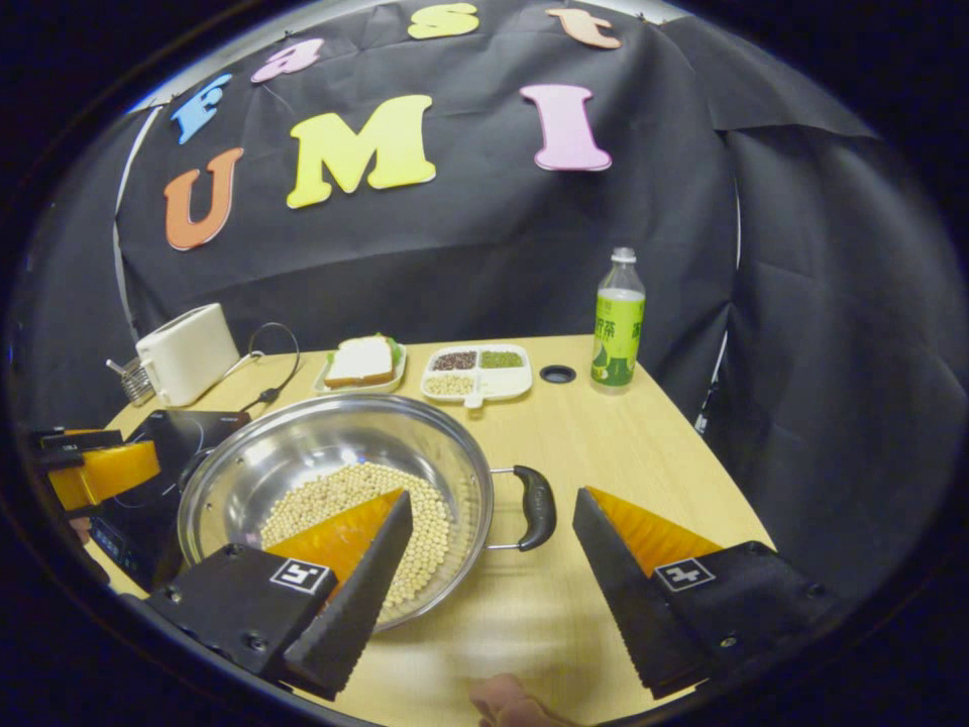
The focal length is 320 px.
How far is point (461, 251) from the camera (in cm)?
65.7
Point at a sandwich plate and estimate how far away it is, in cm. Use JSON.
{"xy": [393, 385], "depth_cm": 47.1}
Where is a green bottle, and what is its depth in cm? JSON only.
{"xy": [622, 294], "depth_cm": 35.7}
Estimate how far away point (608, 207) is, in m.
0.600
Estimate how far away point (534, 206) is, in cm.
60.8
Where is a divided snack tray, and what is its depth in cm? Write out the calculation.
Pixel: (492, 382)
Edges: (421, 379), (531, 372)
Span in pixels = √((531 - 421)² + (379 - 372)²) = 110 px
Actual span ≈ 16.2 cm
Depth = focal length · actual span / span in pixels = 320 · 16.2 / 110 = 47.1 cm
